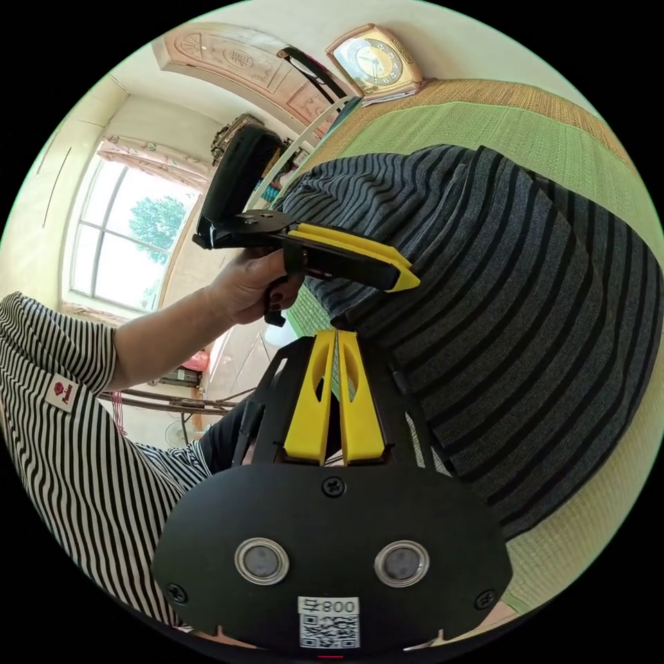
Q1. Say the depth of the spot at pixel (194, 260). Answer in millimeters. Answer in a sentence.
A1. Seen from the camera, the spot at pixel (194, 260) lies at a depth of 1783 mm.

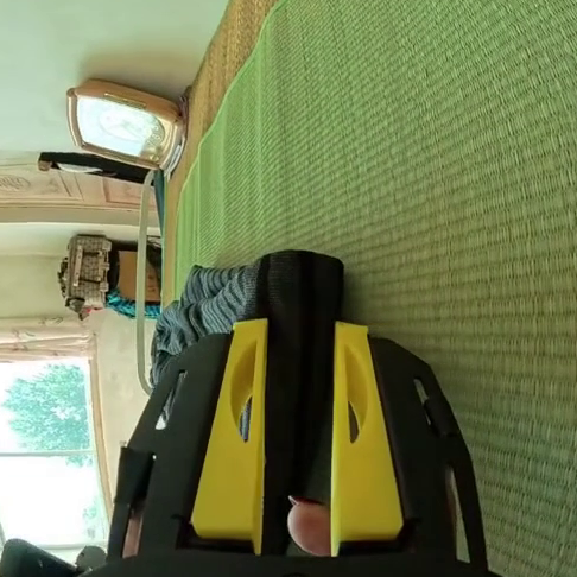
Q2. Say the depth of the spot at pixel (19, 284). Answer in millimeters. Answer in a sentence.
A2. Seen from the camera, the spot at pixel (19, 284) lies at a depth of 1998 mm.

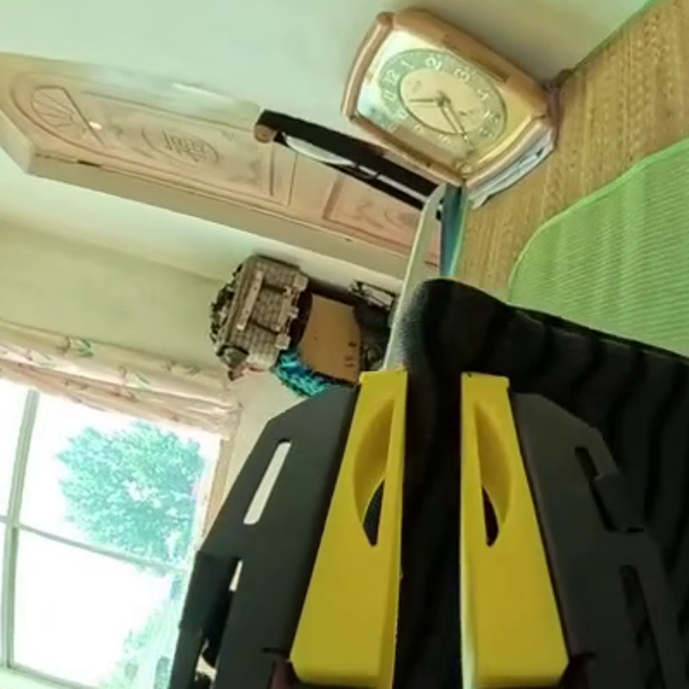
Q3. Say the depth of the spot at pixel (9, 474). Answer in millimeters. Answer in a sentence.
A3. Seen from the camera, the spot at pixel (9, 474) lies at a depth of 2373 mm.

